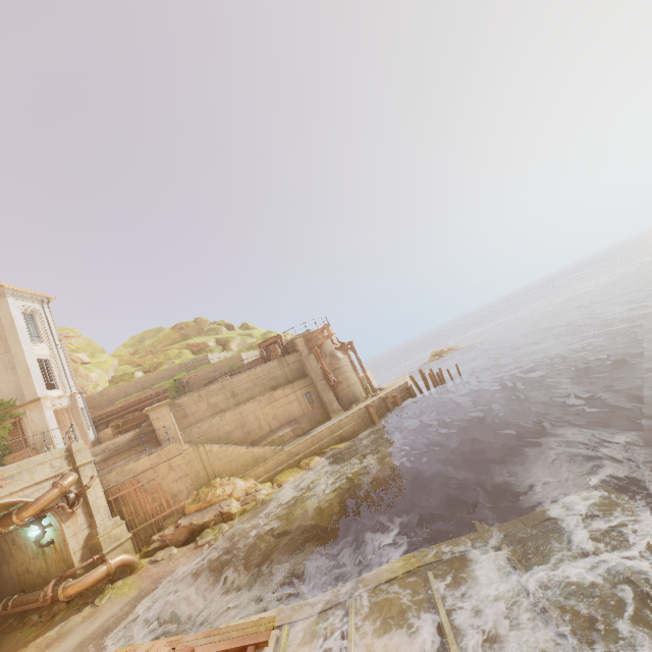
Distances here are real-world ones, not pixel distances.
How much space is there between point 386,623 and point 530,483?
6503 millimetres

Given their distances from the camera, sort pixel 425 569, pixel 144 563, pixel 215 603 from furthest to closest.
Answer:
pixel 144 563 → pixel 215 603 → pixel 425 569

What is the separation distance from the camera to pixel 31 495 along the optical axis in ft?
44.3

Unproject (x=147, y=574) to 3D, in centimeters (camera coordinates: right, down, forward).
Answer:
(-771, 1069, 1405)

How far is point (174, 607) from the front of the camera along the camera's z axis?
11.7 meters

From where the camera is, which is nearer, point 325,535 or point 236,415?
point 325,535

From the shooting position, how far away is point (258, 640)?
6.62 metres

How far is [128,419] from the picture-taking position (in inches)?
947

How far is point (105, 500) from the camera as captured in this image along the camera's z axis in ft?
50.6

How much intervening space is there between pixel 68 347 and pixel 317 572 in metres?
32.8

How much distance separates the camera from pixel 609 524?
6.18 meters

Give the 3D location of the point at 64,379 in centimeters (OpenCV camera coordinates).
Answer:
(-1993, 408, 2486)

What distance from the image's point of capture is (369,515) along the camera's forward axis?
1215 cm

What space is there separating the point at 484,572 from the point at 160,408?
63.1 feet

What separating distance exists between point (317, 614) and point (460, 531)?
462 cm

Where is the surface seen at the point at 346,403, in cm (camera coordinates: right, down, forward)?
(168, 628, 2627)

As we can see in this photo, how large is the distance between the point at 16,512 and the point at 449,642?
54.6ft

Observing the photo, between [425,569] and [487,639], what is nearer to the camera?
[487,639]

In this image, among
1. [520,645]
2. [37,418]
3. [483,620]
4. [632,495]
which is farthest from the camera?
[37,418]

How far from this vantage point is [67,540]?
13.8 metres

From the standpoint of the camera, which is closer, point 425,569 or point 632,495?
point 425,569

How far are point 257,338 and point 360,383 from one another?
19027 millimetres

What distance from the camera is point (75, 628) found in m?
12.0
